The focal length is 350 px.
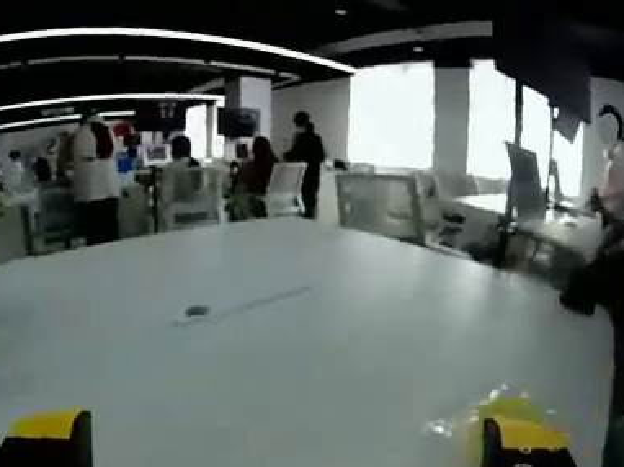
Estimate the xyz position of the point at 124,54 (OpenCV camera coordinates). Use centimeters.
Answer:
(-273.2, -275.8, 414.0)

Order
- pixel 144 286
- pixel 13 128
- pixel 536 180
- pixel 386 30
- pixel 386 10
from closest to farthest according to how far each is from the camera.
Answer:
pixel 144 286 < pixel 536 180 < pixel 386 10 < pixel 386 30 < pixel 13 128

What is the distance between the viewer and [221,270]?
28.90 inches

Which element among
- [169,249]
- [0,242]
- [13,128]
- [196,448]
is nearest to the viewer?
[196,448]

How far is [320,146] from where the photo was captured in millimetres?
3654

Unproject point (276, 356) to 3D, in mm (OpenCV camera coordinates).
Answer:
(-44, 160, 428)

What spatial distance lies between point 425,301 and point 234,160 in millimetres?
3440

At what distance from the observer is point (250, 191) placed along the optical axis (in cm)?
353.0

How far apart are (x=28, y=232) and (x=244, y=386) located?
116.38 inches

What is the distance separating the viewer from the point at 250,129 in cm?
372.3

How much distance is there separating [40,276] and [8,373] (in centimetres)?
41.2

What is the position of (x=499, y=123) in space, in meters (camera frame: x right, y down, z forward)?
(2.570, -1.534, 4.079)

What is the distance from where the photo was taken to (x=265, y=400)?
0.339 m

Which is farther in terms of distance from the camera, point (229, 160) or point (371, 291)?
point (229, 160)

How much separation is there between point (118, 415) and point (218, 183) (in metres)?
2.548

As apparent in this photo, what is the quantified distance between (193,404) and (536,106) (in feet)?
15.276

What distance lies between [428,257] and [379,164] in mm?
4870

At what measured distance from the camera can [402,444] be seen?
0.279 m

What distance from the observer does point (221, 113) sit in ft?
11.295

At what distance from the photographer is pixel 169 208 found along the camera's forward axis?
2548mm

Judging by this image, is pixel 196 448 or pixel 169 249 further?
pixel 169 249

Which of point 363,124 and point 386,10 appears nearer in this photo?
point 386,10

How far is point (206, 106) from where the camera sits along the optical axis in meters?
6.242
